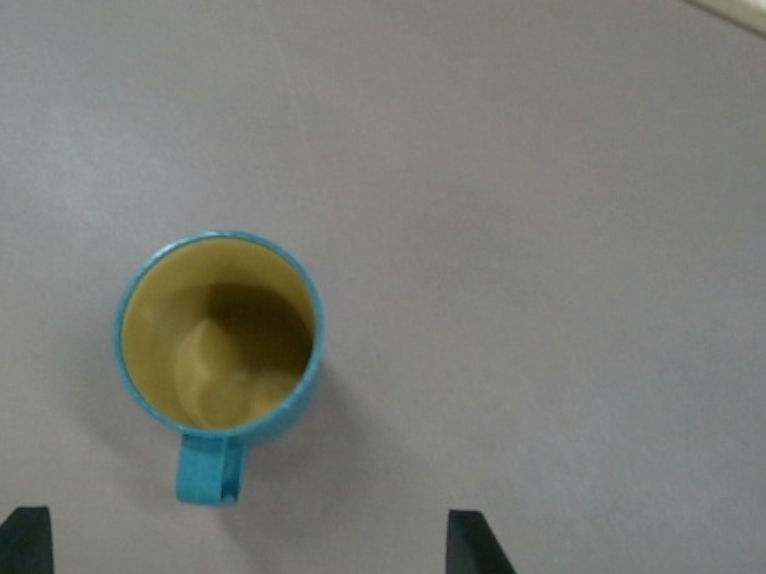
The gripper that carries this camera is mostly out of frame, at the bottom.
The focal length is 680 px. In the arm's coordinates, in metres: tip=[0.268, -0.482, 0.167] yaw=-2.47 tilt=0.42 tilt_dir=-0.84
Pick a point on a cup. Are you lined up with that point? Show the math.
Cup: at (222, 320)
Where the gripper would land: (284, 536)
Offset right in the image ≈ -0.031 m
Offset up in the image ≈ 0.110 m
Image right, in the arm's axes = (cos(yaw), sin(yaw)) = (cos(-2.47), sin(-2.47)) = (-0.783, -0.622)
Image up, in the arm's axes = (-sin(yaw), cos(yaw)) = (0.622, -0.783)
Move = offset right × image right + offset up × image up = -0.031 × (-0.783, -0.622) + 0.110 × (0.622, -0.783) = (0.093, -0.067) m
Goal = tip + move = (0.268, -0.482) + (0.093, -0.067) = (0.361, -0.549) m
Distance to move = √(0.093² + (-0.067)²) = 0.115 m
Lined up (within 0.02 m)? 0.115 ≥ 0.02, so no
